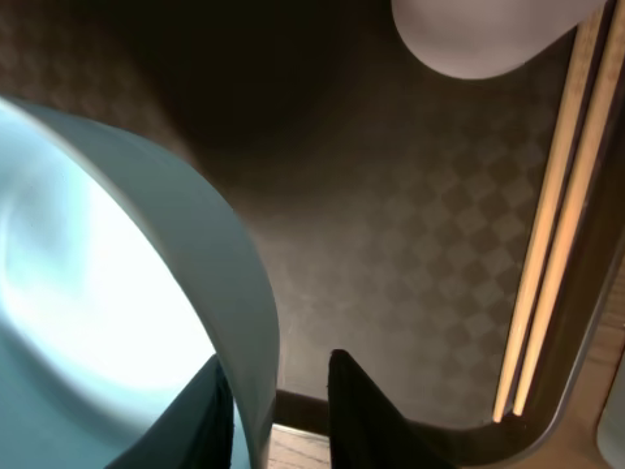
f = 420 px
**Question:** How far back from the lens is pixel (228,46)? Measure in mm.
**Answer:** Around 206mm.

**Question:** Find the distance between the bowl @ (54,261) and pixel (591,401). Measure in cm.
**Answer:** It comes to 26.1cm.

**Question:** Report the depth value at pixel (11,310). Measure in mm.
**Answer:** Roughly 127mm from the viewpoint.

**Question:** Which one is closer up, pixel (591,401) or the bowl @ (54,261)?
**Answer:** The bowl @ (54,261).

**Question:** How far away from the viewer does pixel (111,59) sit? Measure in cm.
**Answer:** 21.0cm or so.

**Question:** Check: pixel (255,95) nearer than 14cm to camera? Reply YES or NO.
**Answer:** NO

